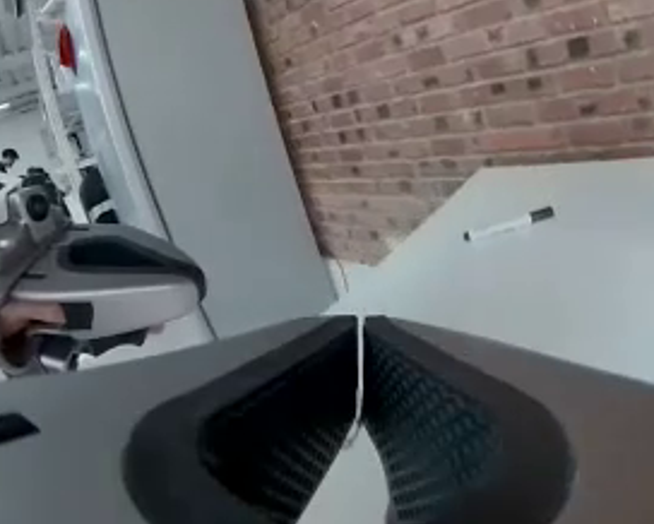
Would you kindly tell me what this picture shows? A gripper's two dark-lined fingers reach over a white surface with a black-and-white marker on it, with a wall and a tall grey panel beyond and another grey device at the left.
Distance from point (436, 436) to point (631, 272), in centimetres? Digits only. 39.9
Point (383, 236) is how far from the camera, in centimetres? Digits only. 119.1
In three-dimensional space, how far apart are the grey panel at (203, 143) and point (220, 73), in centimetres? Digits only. 26.0
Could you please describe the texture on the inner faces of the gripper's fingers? The dark inner faces have a raised, grid-like pattern of ridges.
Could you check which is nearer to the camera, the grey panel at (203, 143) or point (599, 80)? point (599, 80)
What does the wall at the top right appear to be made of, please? It appears to be made of reddish-brown bricks.
